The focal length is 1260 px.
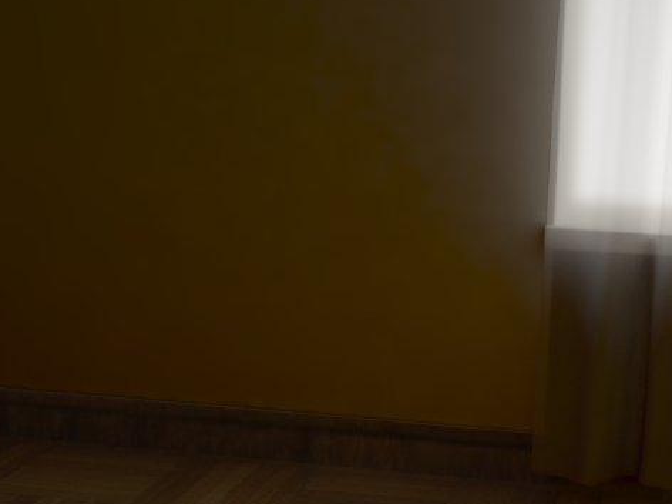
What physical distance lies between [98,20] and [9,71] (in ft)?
0.67

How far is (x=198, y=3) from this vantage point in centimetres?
233

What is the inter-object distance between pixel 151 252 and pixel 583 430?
0.88m

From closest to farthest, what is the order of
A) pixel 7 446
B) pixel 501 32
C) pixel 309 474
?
pixel 501 32, pixel 309 474, pixel 7 446

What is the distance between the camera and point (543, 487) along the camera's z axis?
7.45 feet

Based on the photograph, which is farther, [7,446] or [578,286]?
[7,446]

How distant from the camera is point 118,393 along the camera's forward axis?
2.49 metres

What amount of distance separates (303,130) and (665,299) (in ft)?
2.37

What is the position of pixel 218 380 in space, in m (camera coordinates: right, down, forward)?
(-0.22, 0.24, 2.43)

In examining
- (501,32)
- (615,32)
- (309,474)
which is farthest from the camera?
(309,474)

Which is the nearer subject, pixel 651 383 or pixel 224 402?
pixel 651 383

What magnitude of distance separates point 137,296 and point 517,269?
2.39 feet

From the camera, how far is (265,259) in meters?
2.37

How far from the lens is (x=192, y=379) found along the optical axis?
2443mm

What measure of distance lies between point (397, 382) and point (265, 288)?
0.30 metres

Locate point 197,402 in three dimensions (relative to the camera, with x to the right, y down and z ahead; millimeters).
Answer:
(-260, 285, 2449)

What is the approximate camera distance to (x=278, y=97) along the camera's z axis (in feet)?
7.61

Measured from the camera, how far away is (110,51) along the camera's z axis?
239cm

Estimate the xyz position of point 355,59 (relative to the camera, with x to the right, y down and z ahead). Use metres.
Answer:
(0.04, -0.35, 2.27)

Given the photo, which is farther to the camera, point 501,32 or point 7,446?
point 7,446

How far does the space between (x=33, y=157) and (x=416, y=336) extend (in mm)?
804

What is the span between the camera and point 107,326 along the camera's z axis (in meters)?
2.47

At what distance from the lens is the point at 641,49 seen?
2.05 metres
